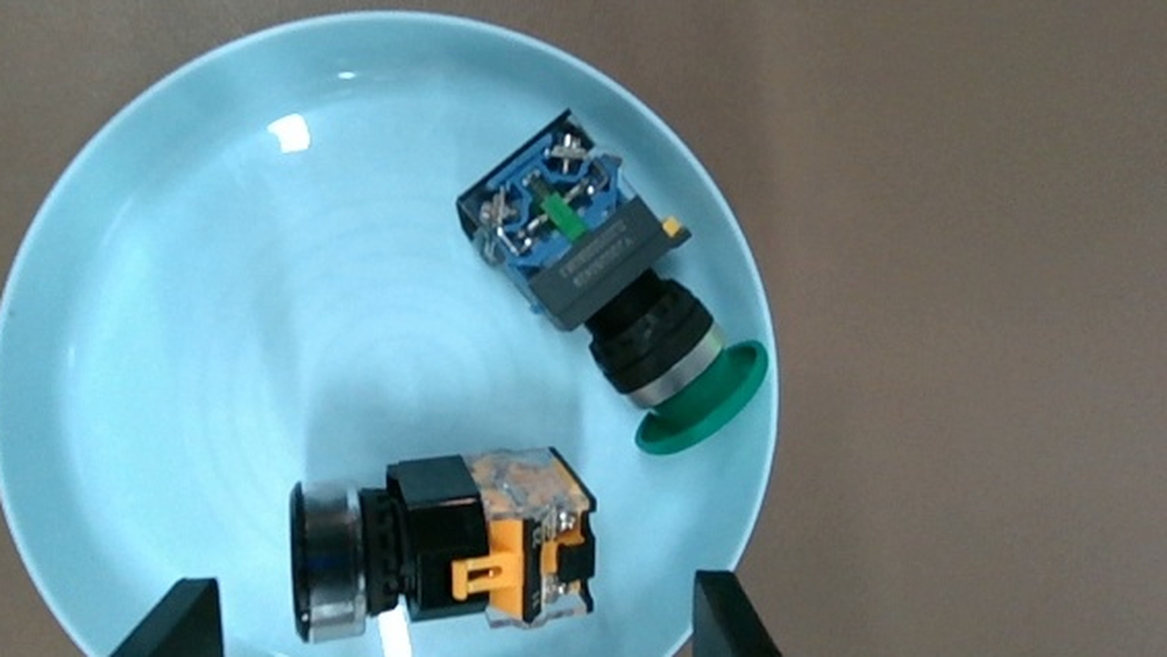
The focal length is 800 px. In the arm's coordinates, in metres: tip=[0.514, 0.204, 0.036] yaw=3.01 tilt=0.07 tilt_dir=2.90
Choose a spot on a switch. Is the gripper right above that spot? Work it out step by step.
Switch: at (463, 540)
Going straight down, the gripper lands at: (462, 579)
Offset right in the picture ~ 0.001 m
Offset up in the picture ~ 0.008 m
Picture right, in the arm's axes = (cos(yaw), sin(yaw)) = (cos(3.01), sin(3.01)) = (-0.991, 0.131)
Picture up, in the arm's axes = (-sin(yaw), cos(yaw)) = (-0.131, -0.991)
Move = offset right * picture right + offset up * picture up = 0.001 * (-0.991, 0.131) + 0.008 * (-0.131, -0.991) = (-0.002, -0.008) m
Target = tip + move = (0.514, 0.204) + (-0.002, -0.008) = (0.512, 0.196) m
Length of the move = sqrt((-0.002)**2 + (-0.008)**2) = 0.008 m
Lined up (within 0.02 m)? 0.008 < 0.02, so yes
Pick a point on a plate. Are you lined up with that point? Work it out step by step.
Plate: at (93, 261)
Going straight down, the gripper lands at: (462, 579)
Offset right in the picture ~ -0.086 m
Offset up in the picture ~ 0.068 m
Picture right, in the arm's axes = (cos(yaw), sin(yaw)) = (cos(3.01), sin(3.01)) = (-0.991, 0.131)
Picture up, in the arm's axes = (-sin(yaw), cos(yaw)) = (-0.131, -0.991)
Move = offset right * picture right + offset up * picture up = -0.086 * (-0.991, 0.131) + 0.068 * (-0.131, -0.991) = (0.076, -0.079) m
Target = tip + move = (0.514, 0.204) + (0.076, -0.079) = (0.590, 0.125) m
Length of the move = sqrt(0.076**2 + (-0.079)**2) = 0.110 m
Lined up (within 0.02 m)? 0.110 >= 0.02, so no
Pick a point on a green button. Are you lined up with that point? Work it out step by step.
Green button: at (577, 248)
Going straight down, the gripper lands at: (462, 579)
Offset right in the picture ~ 0.027 m
Offset up in the picture ~ 0.070 m
Picture right, in the arm's axes = (cos(yaw), sin(yaw)) = (cos(3.01), sin(3.01)) = (-0.991, 0.131)
Picture up, in the arm's axes = (-sin(yaw), cos(yaw)) = (-0.131, -0.991)
Move = offset right * picture right + offset up * picture up = 0.027 * (-0.991, 0.131) + 0.070 * (-0.131, -0.991) = (-0.036, -0.066) m
Target = tip + move = (0.514, 0.204) + (-0.036, -0.066) = (0.478, 0.138) m
Length of the move = sqrt((-0.036)**2 + (-0.066)**2) = 0.075 m
Lined up (within 0.02 m)? 0.075 >= 0.02, so no
